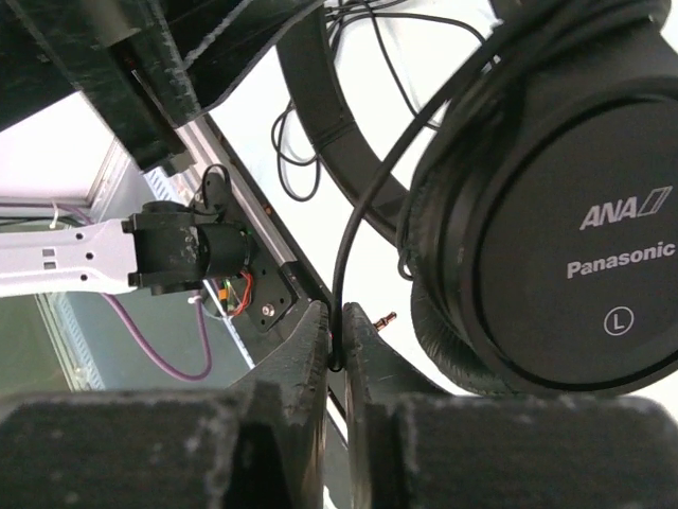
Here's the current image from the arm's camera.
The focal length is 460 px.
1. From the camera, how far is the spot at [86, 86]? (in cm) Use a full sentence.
From the viewpoint of this photo, the spot at [86, 86] is 10.3cm away.
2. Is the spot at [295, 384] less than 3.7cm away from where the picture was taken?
No.
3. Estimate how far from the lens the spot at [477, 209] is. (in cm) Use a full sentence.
From the viewpoint of this photo, the spot at [477, 209] is 8.5cm away.
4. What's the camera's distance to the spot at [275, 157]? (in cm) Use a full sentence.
Seen from the camera, the spot at [275, 157] lies at a depth of 50.2cm.
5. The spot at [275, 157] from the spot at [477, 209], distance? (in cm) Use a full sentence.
Taking depth into account, the spot at [275, 157] and the spot at [477, 209] are 43.9cm apart.
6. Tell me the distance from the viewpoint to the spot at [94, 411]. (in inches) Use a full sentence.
Relative to the camera, the spot at [94, 411] sits at a depth of 1.3in.
